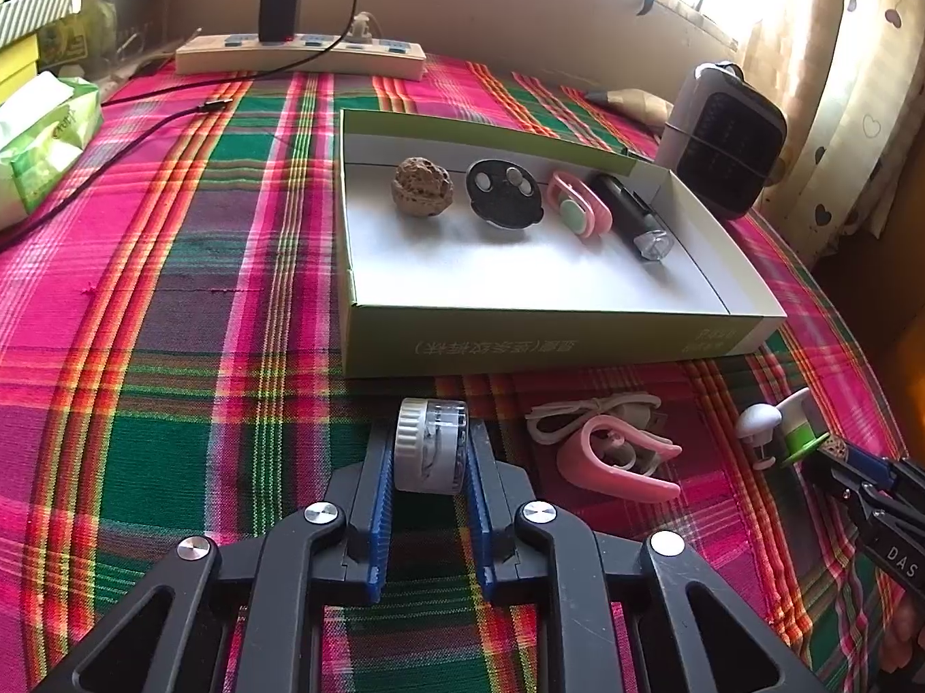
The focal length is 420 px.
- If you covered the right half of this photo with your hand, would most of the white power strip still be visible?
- yes
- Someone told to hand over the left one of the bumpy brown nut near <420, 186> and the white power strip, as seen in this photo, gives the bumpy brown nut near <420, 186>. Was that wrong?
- yes
